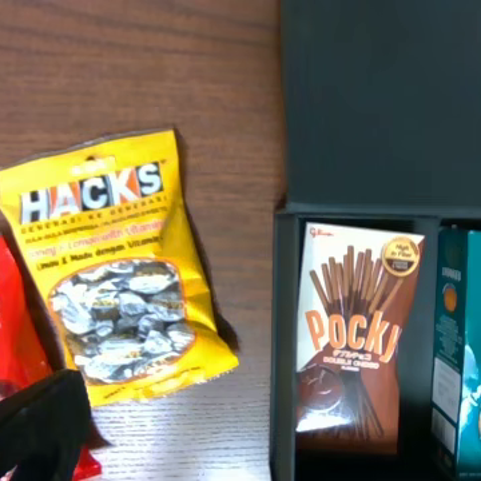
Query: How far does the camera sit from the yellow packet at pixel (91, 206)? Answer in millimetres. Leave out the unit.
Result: 264
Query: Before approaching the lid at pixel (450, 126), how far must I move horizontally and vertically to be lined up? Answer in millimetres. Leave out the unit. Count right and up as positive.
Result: +94, +23
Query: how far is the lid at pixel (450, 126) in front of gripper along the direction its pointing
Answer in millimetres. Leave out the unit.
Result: 176
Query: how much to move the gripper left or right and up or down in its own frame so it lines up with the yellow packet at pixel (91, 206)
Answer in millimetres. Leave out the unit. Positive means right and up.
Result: -117, -25
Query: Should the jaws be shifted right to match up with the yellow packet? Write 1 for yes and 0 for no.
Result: 0
